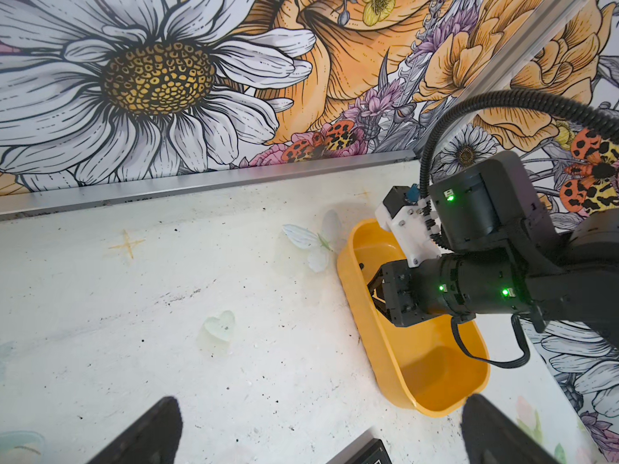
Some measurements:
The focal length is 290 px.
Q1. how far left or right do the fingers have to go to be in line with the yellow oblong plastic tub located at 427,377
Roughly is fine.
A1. Right: 15cm.

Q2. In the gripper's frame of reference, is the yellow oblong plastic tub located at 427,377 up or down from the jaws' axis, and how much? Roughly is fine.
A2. Down: 25cm.

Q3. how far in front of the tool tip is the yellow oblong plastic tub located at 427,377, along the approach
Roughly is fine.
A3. Approximately 23cm.

